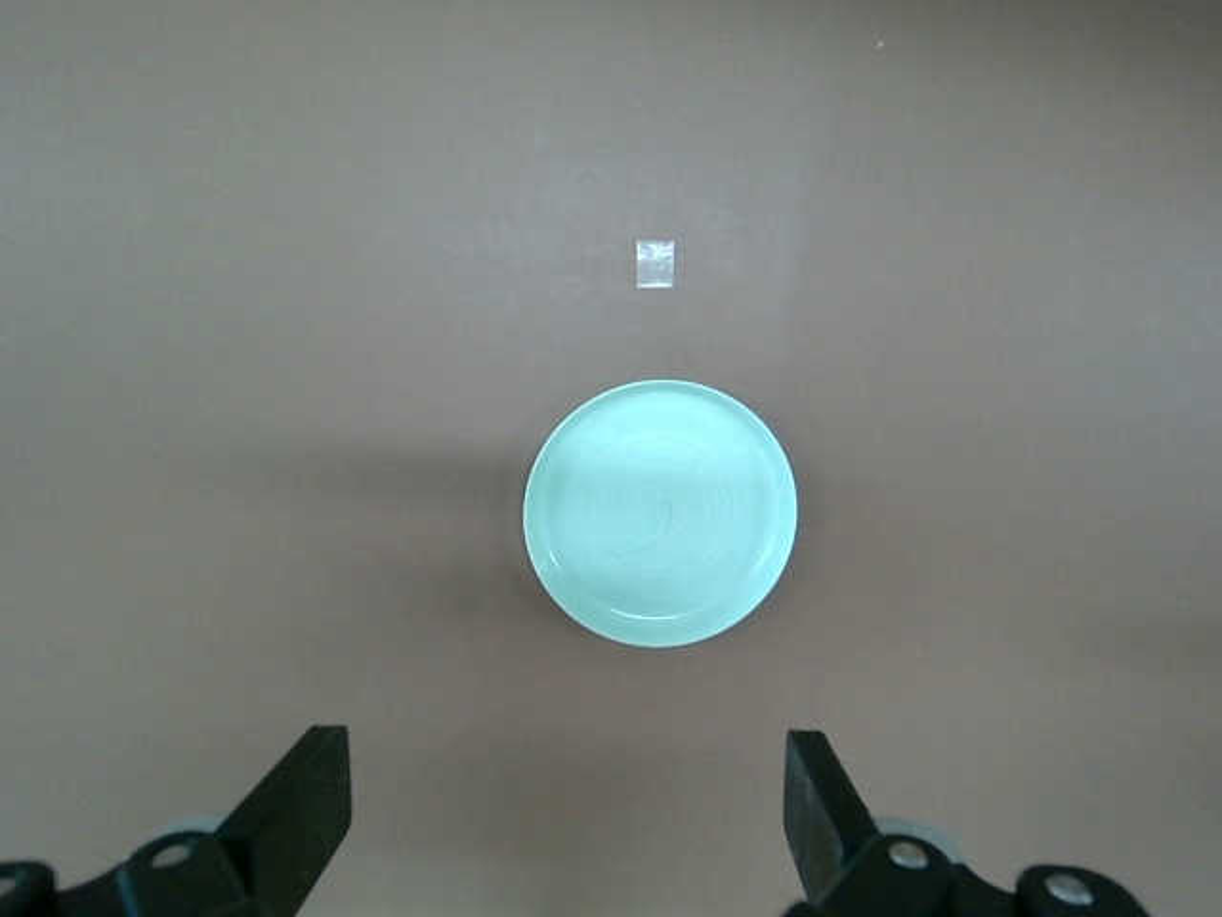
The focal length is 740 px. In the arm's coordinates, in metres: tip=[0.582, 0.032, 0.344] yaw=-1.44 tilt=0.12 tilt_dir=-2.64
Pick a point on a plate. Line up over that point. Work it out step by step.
Plate: at (659, 514)
Going straight down, the gripper lands at: (578, 457)
Gap right in the picture ≈ 0.055 m
Gap up in the picture ≈ -0.042 m
Picture right, in the arm's axes = (cos(yaw), sin(yaw)) = (cos(-1.44), sin(-1.44)) = (0.130, -0.991)
Picture up, in the arm's axes = (-sin(yaw), cos(yaw)) = (0.991, 0.130)
Move = gap right × picture right + gap up × picture up = 0.055 × (0.130, -0.991) + (-0.042) × (0.991, 0.130) = (-0.034, -0.060) m
Goal = tip + move = (0.582, 0.032) + (-0.034, -0.060) = (0.548, -0.028) m
Distance to move = √((-0.034)² + (-0.060)²) = 0.069 m
Lined up before the move (within 0.02 m)? 0.069 ≥ 0.02, so no
